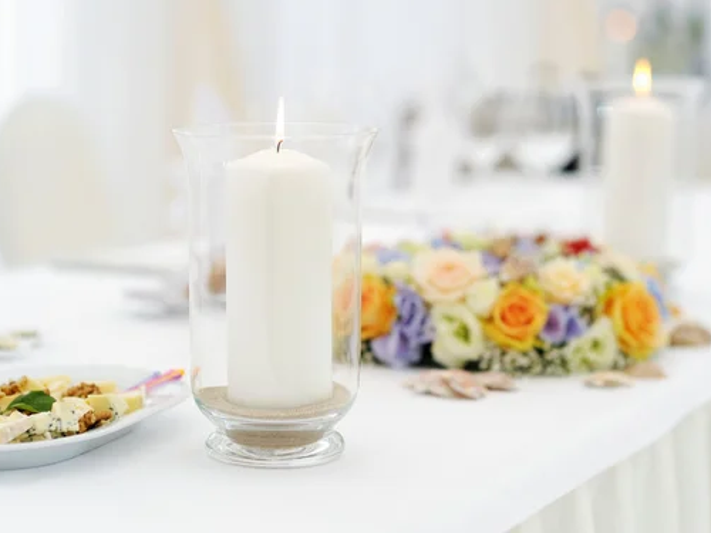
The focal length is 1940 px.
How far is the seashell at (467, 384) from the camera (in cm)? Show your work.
Edges: (447, 370), (478, 398)
Actual size ≈ 3.0 cm
Size in the image = √((478 − 447)² + (398 − 370)²) = 42 px
Depth = focal length × actual size / size in the image = 1940 × 3.0 / 42 = 138.6 cm
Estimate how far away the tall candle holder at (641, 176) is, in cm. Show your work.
Edges: (641, 72), (641, 259)
Actual size ≈ 17.5 cm
Size in the image = 259 − 72 = 187 px
Depth = focal length × actual size / size in the image = 1940 × 17.5 / 187 = 181.6 cm
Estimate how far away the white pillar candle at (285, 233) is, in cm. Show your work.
Edges: (281, 98), (280, 407)
Actual size ≈ 18.6 cm
Size in the image = √((281 − 280)² + (407 − 98)²) = 309 px
Depth = focal length × actual size / size in the image = 1940 × 18.6 / 309 = 116.8 cm
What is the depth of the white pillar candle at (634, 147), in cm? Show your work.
Edges: (639, 59), (639, 259)
Actual size ≈ 18.4 cm
Size in the image = 259 − 59 = 200 px
Depth = focal length × actual size / size in the image = 1940 × 18.4 / 200 = 178.5 cm
